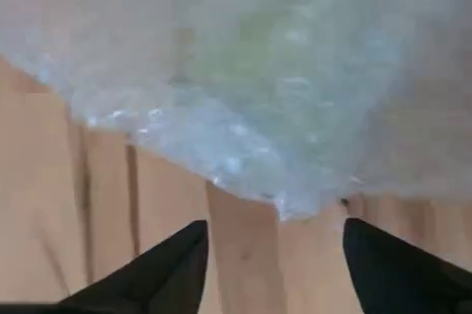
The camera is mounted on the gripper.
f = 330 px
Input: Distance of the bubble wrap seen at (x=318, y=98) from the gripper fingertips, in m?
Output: 0.14 m.
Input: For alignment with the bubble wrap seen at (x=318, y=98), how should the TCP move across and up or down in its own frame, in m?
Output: Right 0.04 m; up 0.03 m.
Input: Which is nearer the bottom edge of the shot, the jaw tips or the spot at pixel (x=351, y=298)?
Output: The spot at pixel (x=351, y=298).
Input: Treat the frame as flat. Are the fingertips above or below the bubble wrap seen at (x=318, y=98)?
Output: Below.
